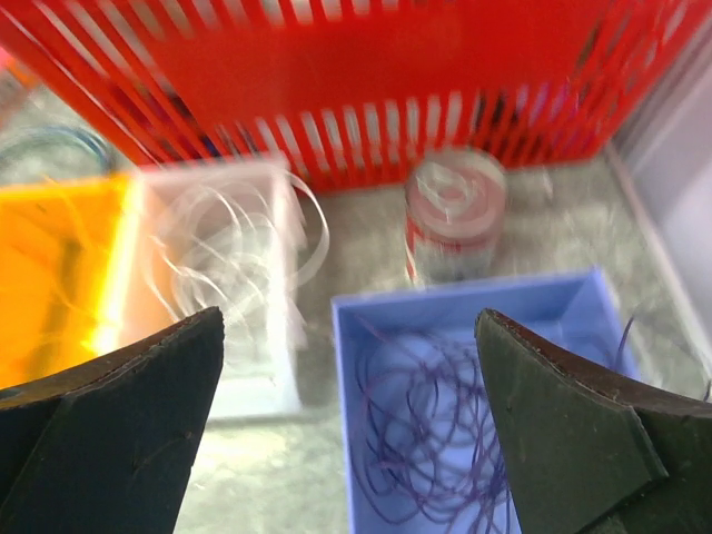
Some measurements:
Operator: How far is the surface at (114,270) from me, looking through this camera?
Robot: Around 29.7 cm.
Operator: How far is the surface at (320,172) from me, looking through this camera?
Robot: Around 37.0 cm.
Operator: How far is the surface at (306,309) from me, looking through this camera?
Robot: Around 35.6 cm.
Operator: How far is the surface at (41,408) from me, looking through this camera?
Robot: Around 6.7 cm.
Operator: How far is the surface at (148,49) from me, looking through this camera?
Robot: Around 24.2 cm.
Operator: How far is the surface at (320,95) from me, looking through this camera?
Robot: Around 28.8 cm.
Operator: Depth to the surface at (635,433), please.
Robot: Its depth is about 6.2 cm.
